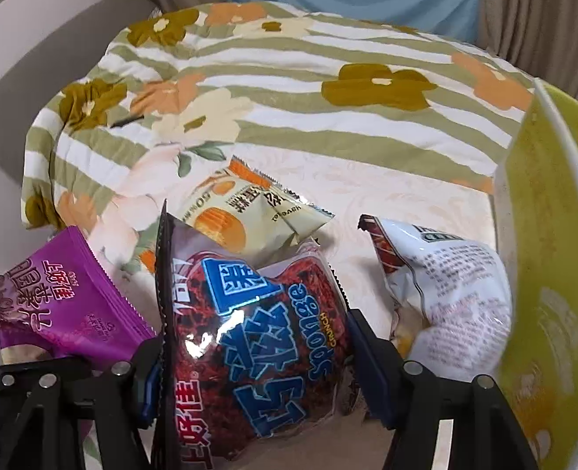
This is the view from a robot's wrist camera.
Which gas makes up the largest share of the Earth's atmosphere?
Nitrogen
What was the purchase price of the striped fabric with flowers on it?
The price of the fabric cannot be determined from the photo.
Need the camera-distance difference: the green striped floral quilt at <286, 77> minus the spot at <255, 350>. [cm] Answer in JSON.
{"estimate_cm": 51.8}
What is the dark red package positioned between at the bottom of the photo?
The two black gripper fingers
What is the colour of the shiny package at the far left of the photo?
Purple
